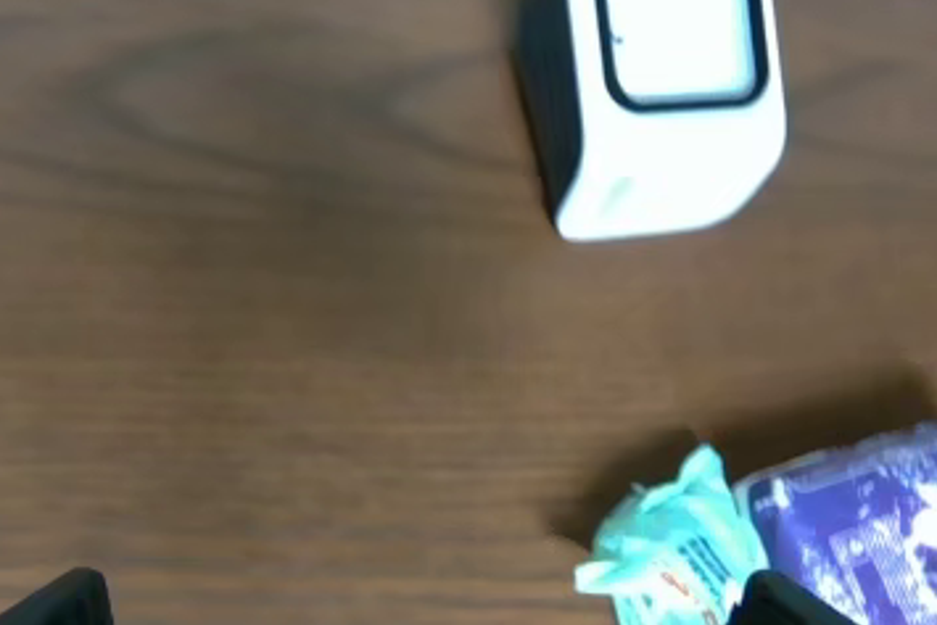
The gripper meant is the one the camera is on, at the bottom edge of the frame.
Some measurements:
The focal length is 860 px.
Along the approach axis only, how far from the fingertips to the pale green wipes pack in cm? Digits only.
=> 14.9
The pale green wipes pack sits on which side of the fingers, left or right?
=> right
